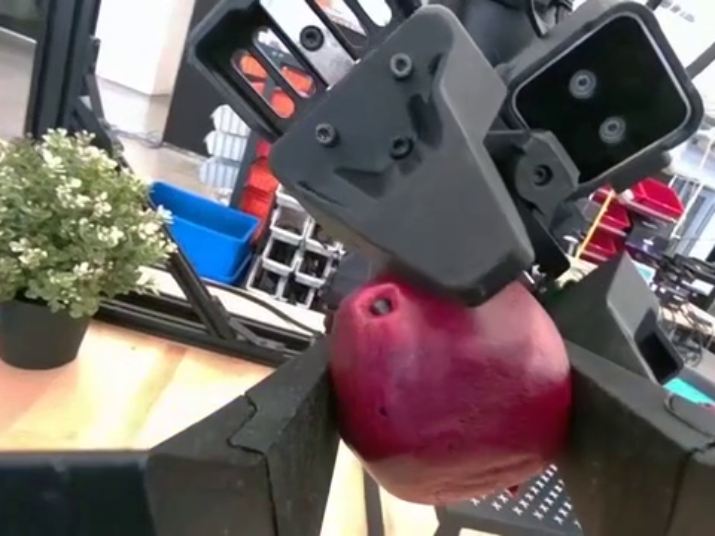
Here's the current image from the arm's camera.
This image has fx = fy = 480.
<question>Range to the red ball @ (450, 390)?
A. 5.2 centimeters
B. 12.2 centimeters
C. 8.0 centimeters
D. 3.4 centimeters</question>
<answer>C. 8.0 centimeters</answer>
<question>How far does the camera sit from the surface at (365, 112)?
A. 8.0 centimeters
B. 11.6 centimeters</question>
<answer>B. 11.6 centimeters</answer>
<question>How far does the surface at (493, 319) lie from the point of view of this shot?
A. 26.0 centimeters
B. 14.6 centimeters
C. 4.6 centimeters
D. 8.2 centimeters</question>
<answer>D. 8.2 centimeters</answer>
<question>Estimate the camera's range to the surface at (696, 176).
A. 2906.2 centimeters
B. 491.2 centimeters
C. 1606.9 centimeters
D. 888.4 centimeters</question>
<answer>B. 491.2 centimeters</answer>
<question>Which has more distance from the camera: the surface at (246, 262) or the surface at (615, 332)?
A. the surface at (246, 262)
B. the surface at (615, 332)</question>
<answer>A. the surface at (246, 262)</answer>
